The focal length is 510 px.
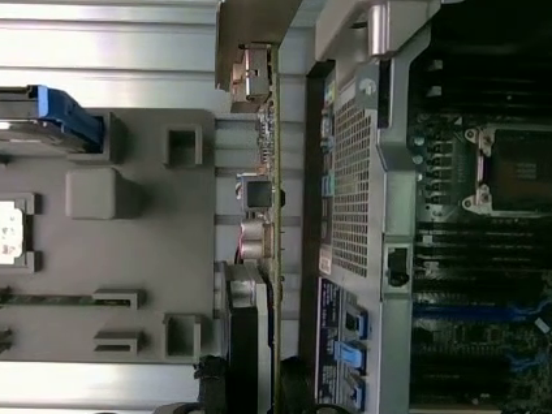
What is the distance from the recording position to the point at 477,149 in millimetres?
432

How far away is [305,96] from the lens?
1.425 feet

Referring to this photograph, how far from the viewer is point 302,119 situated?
1.426ft

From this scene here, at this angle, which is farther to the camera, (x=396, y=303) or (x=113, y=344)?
(x=113, y=344)

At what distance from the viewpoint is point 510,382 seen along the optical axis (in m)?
0.44

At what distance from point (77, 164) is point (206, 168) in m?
0.10

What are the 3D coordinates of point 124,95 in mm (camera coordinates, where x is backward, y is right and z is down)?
(-419, -126, -93)

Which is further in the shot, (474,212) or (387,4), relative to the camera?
(474,212)

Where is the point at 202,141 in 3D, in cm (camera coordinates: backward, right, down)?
(-38.3, -5.6, -4.9)

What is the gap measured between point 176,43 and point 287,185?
15.0 centimetres

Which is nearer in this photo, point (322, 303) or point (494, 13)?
point (494, 13)

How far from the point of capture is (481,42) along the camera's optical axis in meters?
0.41

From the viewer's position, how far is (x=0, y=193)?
39.2cm

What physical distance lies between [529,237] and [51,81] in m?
0.41

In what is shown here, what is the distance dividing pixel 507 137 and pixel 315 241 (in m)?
0.18

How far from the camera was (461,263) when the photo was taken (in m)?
0.43

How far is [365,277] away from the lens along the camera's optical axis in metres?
0.30
